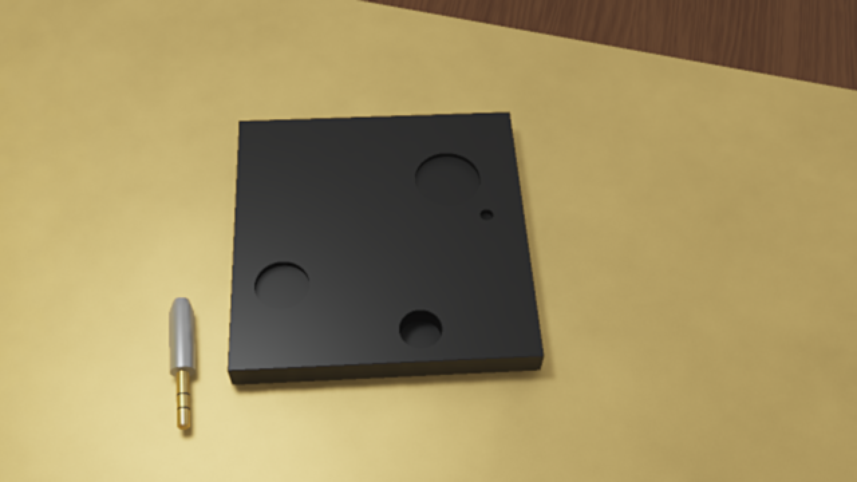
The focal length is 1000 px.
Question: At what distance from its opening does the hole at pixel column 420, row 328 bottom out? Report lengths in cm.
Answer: 1.2

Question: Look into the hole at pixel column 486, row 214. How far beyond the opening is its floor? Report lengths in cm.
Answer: 0.4

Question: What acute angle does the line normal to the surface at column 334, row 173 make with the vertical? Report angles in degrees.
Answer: 0

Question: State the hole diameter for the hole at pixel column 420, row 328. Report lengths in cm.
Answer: 2.2

